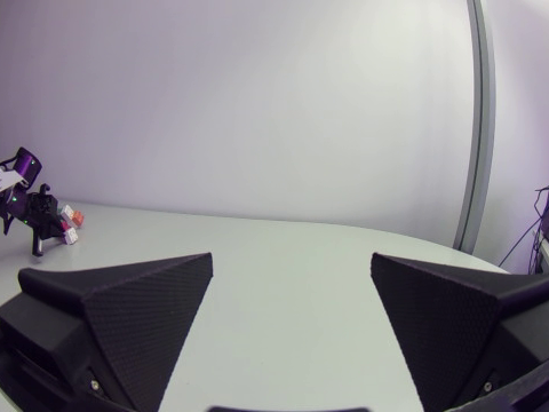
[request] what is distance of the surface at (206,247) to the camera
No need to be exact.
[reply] Approximately 57 cm.
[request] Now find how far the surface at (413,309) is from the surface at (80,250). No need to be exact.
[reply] 63 cm or so.
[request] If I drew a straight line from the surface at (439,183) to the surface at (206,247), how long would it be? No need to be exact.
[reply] Around 77 cm, point to point.
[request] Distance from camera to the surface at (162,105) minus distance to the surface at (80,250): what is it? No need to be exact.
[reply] The surface at (162,105) is farther by 26 cm.
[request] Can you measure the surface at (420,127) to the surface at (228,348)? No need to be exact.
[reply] About 82 cm, straight-line.
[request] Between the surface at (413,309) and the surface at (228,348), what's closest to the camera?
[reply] Pretty sure it's the surface at (413,309).
